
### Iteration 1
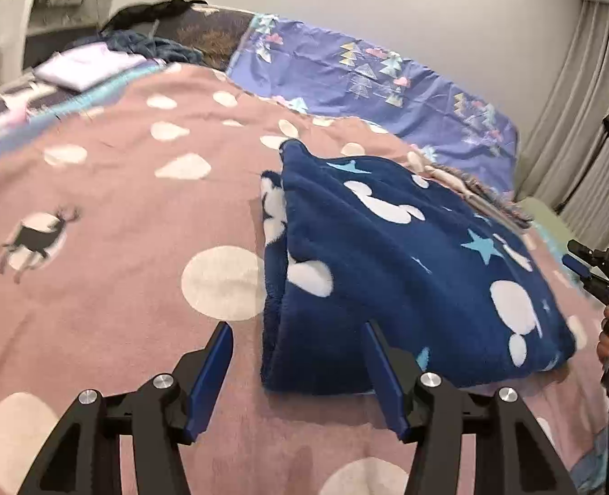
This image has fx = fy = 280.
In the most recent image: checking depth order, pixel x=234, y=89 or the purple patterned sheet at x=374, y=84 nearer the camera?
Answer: Pixel x=234, y=89

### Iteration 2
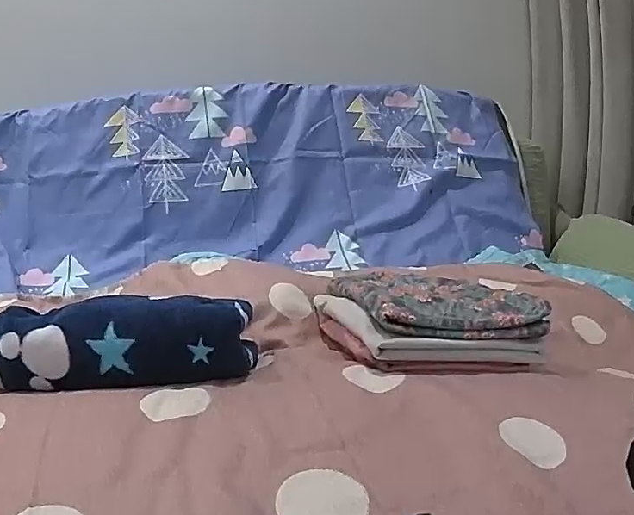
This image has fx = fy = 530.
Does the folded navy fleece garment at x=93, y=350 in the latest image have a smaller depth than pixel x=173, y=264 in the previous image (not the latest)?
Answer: Nope
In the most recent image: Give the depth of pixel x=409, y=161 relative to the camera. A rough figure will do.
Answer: Approx. 1344 mm
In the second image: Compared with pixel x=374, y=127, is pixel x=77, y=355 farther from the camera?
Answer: Nope
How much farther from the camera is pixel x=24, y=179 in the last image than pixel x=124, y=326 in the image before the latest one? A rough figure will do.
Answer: 953 mm
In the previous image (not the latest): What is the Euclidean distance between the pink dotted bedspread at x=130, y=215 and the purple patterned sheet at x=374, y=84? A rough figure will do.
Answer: Approx. 1155 mm
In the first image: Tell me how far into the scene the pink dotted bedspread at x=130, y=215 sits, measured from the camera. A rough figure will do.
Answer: Approx. 235 mm
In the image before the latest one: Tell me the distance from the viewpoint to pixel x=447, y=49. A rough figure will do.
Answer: Approx. 1038 mm
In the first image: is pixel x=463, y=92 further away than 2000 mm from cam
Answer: Nope
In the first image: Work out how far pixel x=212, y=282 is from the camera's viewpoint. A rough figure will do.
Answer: Approx. 205 mm
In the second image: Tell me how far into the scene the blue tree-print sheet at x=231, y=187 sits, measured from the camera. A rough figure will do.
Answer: Approx. 1214 mm
